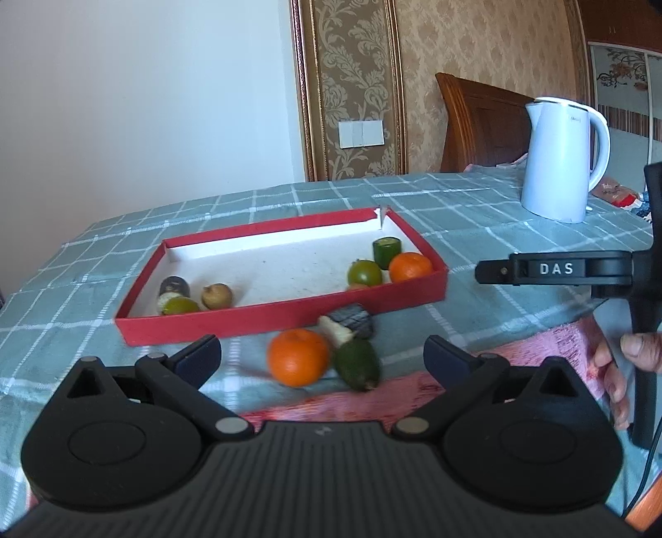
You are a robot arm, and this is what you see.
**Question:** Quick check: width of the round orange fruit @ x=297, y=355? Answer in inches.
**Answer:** roughly 1.6 in

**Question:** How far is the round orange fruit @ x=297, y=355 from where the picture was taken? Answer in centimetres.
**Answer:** That's 19.3 cm.

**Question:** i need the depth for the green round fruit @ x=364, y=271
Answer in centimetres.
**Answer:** It's 29.1 cm away.

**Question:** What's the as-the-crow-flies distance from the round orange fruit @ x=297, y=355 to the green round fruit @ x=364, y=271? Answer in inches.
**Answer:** Just about 4.9 in.

